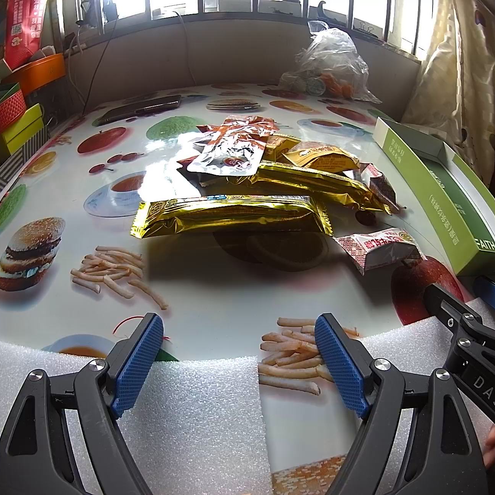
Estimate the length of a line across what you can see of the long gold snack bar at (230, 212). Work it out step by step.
Physical span ≈ 2.3 cm
Opposite edges: (230, 194), (231, 230)
Apparent span = √((231 − 230)² + (230 − 194)²) = 36 px
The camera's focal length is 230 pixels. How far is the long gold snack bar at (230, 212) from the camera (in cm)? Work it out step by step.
Depth = focal length × physical span ÷ apparent span = 230 × 2.3 ÷ 36 = 14.7 cm
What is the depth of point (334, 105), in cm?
38.8
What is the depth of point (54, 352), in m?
0.105
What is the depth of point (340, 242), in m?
0.144
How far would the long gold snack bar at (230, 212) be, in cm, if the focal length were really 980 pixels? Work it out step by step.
Depth = focal length × physical span ÷ apparent span = 980 × 2.3 ÷ 36 = 62.6 cm
